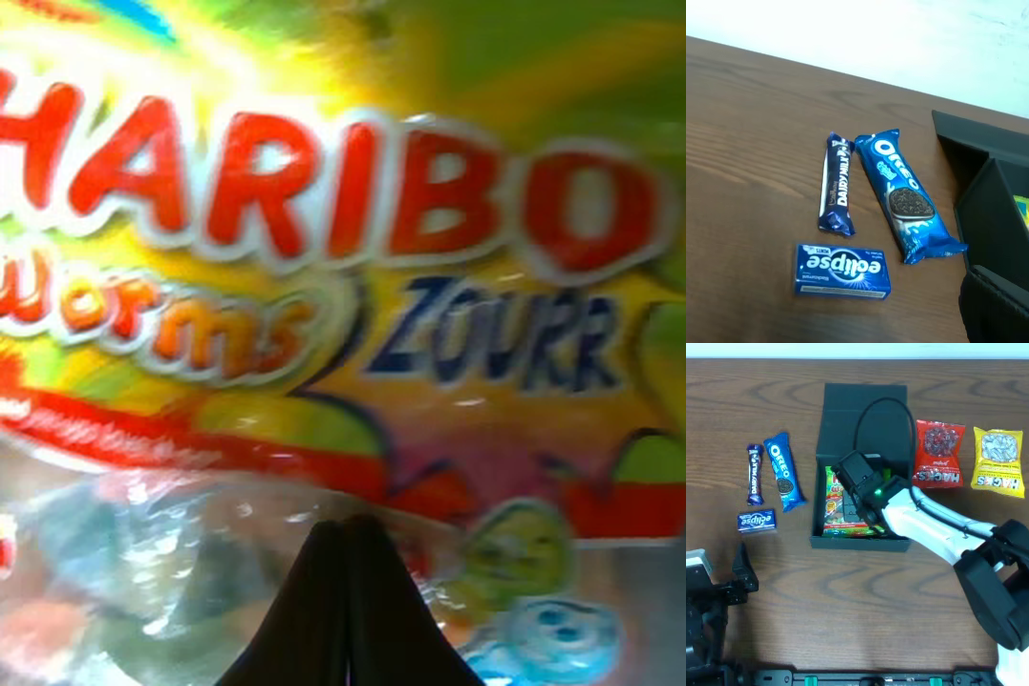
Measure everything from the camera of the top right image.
Is the gripper more to the left than the Oreo pack located at [900, 190] is? Yes or no?
Answer: yes
Left of the end effector or right of it, where's the blue Eclipse box located at [842, 271]?
Answer: right
How far should the end effector advance along its axis to be level with the Oreo pack located at [900, 190]? Answer in centimeters.
Answer: 19.9 centimetres
Guess how far the blue Eclipse box located at [842, 271] is from the lens. Answer in centimeters.
Answer: 24.5 centimetres
